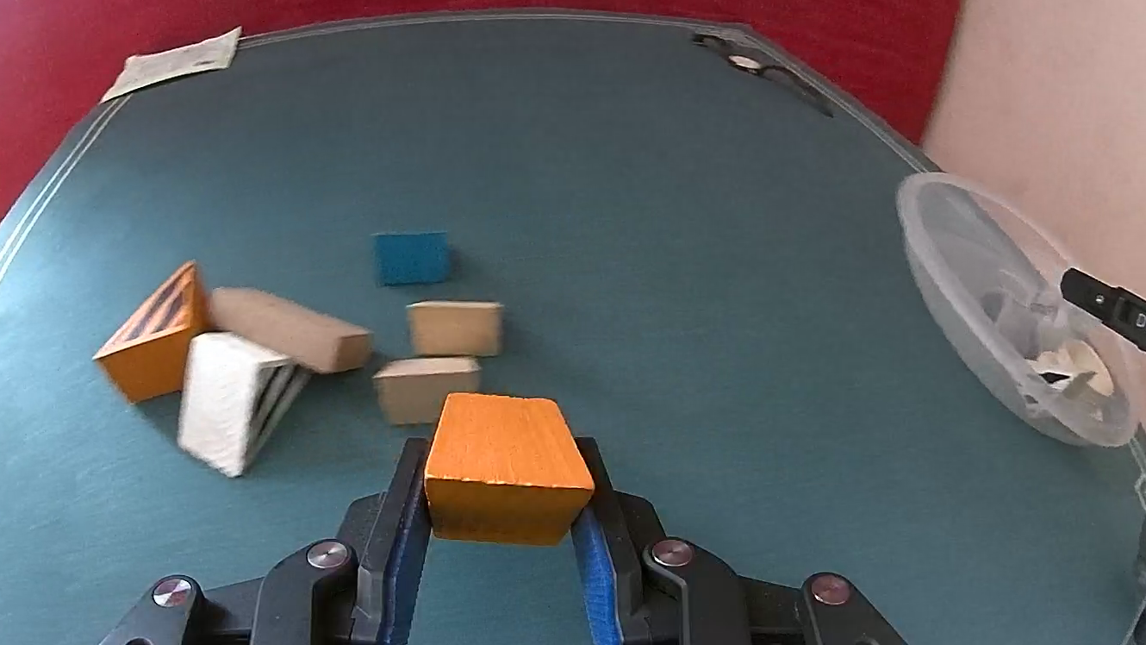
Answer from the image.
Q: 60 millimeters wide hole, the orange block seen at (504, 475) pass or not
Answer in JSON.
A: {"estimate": true}
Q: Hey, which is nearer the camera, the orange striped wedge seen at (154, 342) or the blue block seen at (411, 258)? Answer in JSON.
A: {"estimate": "orange striped wedge"}
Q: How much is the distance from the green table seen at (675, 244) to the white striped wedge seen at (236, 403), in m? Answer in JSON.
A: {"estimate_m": 0.199}
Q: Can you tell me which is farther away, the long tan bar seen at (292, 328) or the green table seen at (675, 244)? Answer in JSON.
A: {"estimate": "green table"}
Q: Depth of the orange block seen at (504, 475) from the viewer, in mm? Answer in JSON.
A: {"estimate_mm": 90}
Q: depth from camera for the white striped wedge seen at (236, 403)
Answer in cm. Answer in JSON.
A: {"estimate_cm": 15.1}
